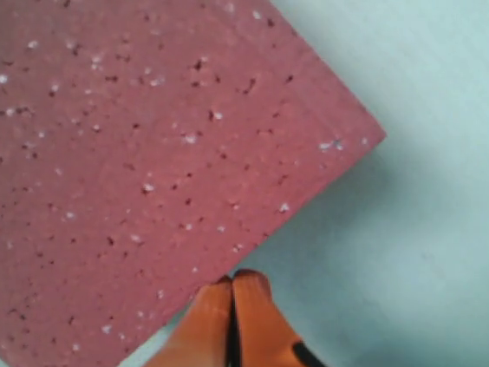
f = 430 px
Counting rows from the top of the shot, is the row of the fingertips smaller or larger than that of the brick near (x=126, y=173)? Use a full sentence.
The row number is larger for the fingertips.

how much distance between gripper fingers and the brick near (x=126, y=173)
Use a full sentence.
The gap between the jaw tips and the brick near (x=126, y=173) is about 4.7 cm.

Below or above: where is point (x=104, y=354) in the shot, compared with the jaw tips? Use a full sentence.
Point (x=104, y=354) appears below the jaw tips in the shot.

